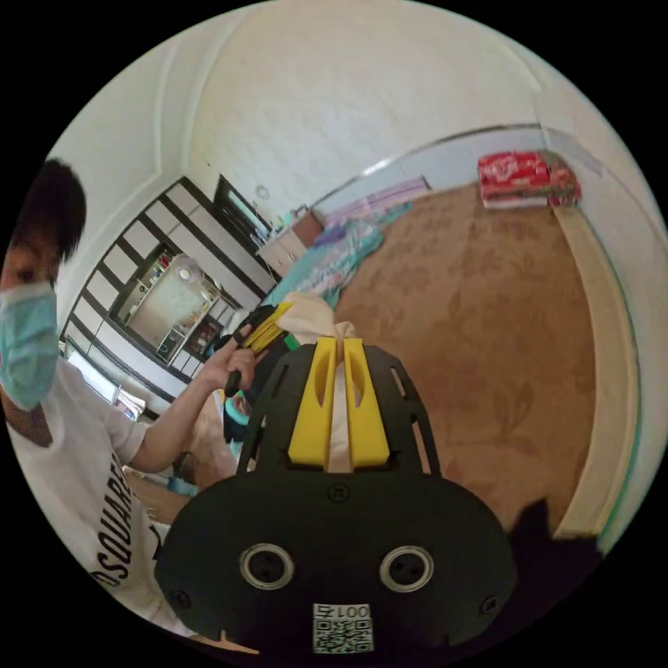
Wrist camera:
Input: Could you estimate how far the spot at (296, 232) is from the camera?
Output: 225.9 centimeters
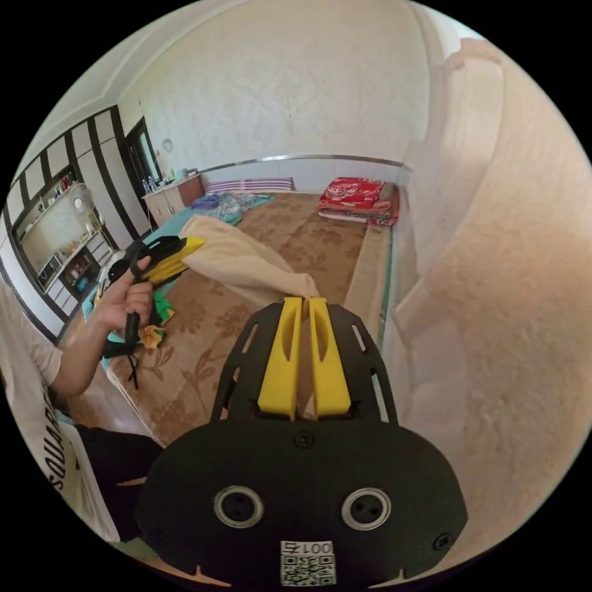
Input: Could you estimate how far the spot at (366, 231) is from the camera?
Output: 113.3 centimeters
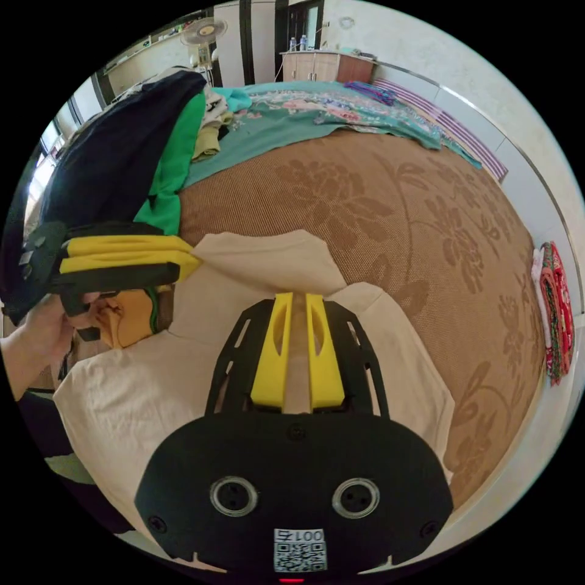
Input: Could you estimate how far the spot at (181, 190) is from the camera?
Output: 26.6 centimeters
